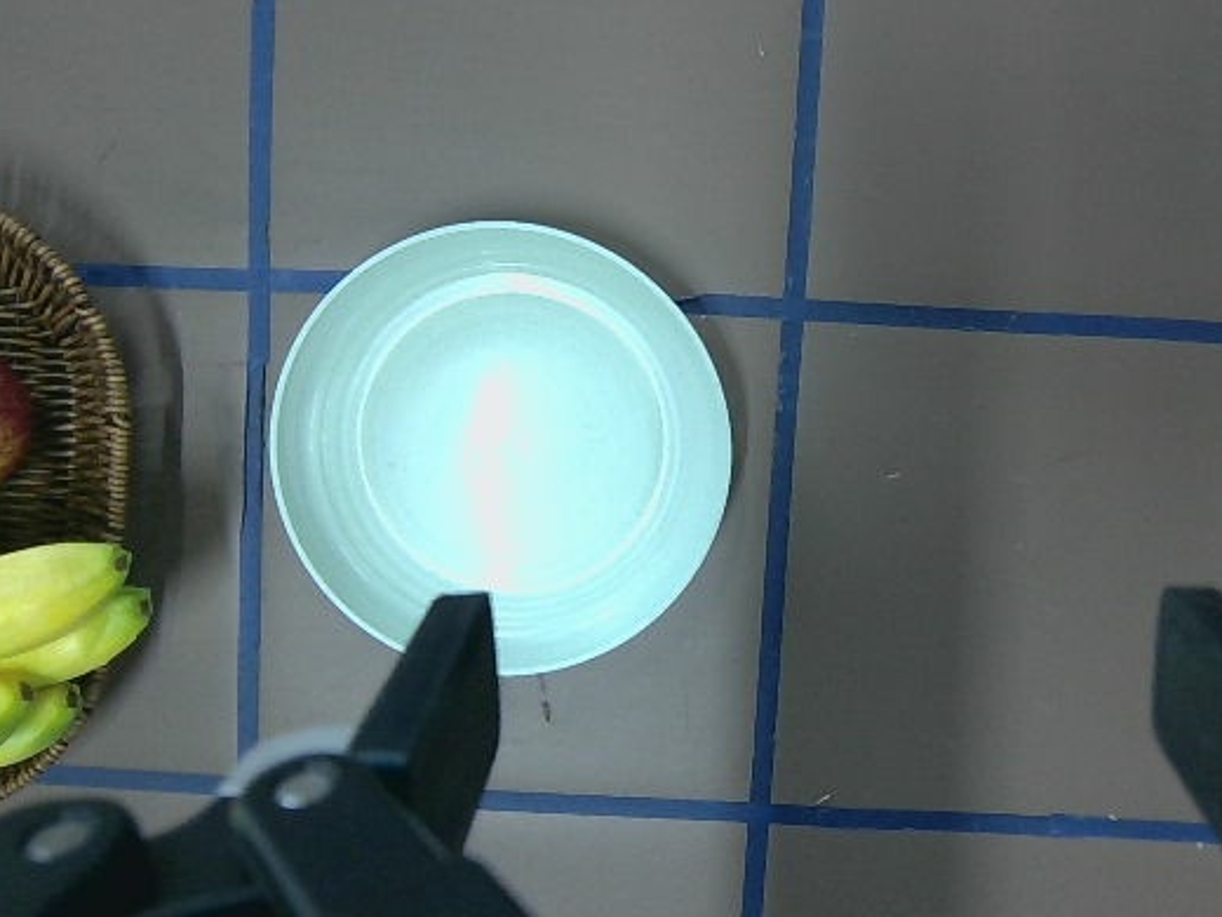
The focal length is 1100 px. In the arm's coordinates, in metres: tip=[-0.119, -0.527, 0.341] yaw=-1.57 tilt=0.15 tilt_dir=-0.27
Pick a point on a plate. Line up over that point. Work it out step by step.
Plate: pixel (499, 405)
Spot straight below the gripper: (759, 388)
Error right in the image: about -0.117 m
Error up in the image: about -0.005 m
Image right, in the arm's axes = (cos(yaw), sin(yaw)) = (cos(-1.57), sin(-1.57)) = (0.001, -1.000)
Image up, in the arm's axes = (-sin(yaw), cos(yaw)) = (1.000, 0.001)
Move = error right * image right + error up * image up = -0.117 * (0.001, -1.000) + (-0.005) * (1.000, 0.001) = (-0.005, 0.117) m
New position = tip + move = (-0.119, -0.527) + (-0.005, 0.117) = (-0.124, -0.410) m
Length of the move = sqrt((-0.005)^2 + 0.117^2) = 0.117 m
Lined up to begin with (within 0.02 m)? 0.117 >= 0.02, so no
